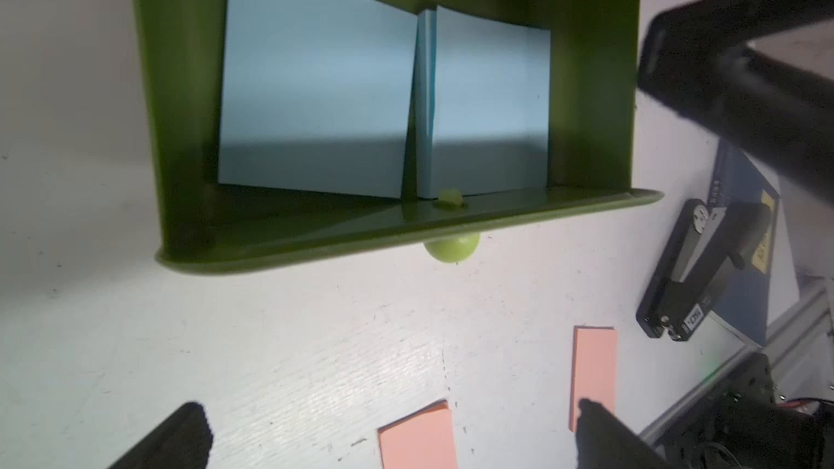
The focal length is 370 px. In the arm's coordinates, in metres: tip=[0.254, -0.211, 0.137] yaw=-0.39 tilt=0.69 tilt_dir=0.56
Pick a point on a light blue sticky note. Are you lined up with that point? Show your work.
Light blue sticky note: at (317, 45)
Where the gripper would land if it went straight down: (303, 325)
Offset right in the picture ≈ -0.011 m (as if seen from straight overhead; perspective puts the point's pixel right of the landing spot)
Offset up in the picture ≈ 0.117 m
Picture right, in the arm's axes = (cos(yaw), sin(yaw)) = (cos(-0.39), sin(-0.39)) = (0.925, -0.380)
Picture up, in the arm's axes = (-sin(yaw), cos(yaw)) = (0.380, 0.925)
Move = offset right * picture right + offset up * picture up = -0.011 * (0.925, -0.380) + 0.117 * (0.380, 0.925) = (0.034, 0.112) m
New position = tip + move = (0.254, -0.211) + (0.034, 0.112) = (0.288, -0.099) m
Length of the move = sqrt(0.034^2 + 0.112^2) = 0.117 m
Lined up (within 0.02 m)? 0.117 >= 0.02, so no
